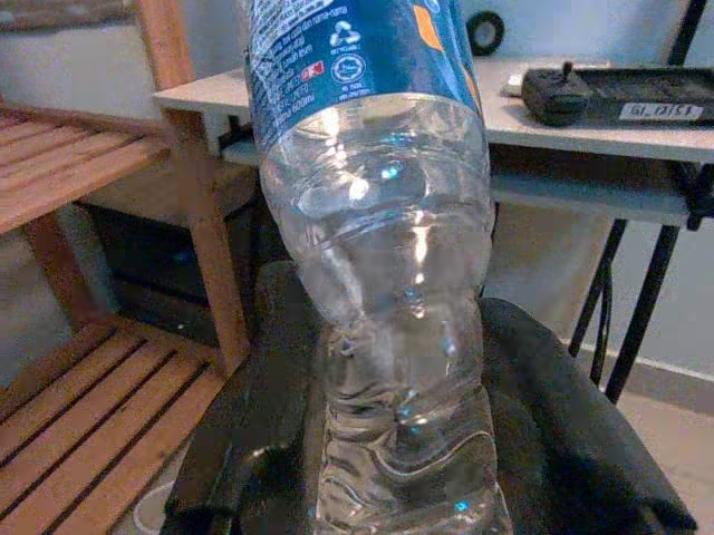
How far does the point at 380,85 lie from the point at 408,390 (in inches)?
2.18

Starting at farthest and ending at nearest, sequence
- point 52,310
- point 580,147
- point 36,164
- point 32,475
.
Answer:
point 52,310 → point 32,475 → point 36,164 → point 580,147

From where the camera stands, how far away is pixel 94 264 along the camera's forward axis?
39.16 inches

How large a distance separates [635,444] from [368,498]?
45 mm

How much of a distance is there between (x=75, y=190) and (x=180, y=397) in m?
0.491

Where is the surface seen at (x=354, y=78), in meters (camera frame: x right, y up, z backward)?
(-0.001, 0.035, -0.083)

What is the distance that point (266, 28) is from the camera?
0.295ft

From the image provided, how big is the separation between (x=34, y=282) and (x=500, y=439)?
105.6cm

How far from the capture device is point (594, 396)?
0.063 metres

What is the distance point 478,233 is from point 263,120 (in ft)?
0.159

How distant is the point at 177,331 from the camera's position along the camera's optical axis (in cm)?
98.5

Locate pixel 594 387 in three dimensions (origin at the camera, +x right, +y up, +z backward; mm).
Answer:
(34, -18, -65)

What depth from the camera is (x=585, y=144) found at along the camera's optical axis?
1.160 feet

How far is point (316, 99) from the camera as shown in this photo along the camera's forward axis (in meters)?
0.085

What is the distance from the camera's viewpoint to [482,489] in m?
0.076

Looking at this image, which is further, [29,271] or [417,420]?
[29,271]

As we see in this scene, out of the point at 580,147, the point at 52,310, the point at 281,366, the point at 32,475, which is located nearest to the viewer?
the point at 281,366

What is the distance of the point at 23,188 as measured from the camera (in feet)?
1.746

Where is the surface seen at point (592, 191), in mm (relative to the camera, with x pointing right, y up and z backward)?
(210, 68, -409)

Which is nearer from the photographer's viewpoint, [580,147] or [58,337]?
[580,147]

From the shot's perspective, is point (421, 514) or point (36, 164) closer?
point (421, 514)

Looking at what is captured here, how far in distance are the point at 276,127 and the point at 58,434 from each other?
0.934 meters

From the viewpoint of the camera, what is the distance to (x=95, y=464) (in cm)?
75.1
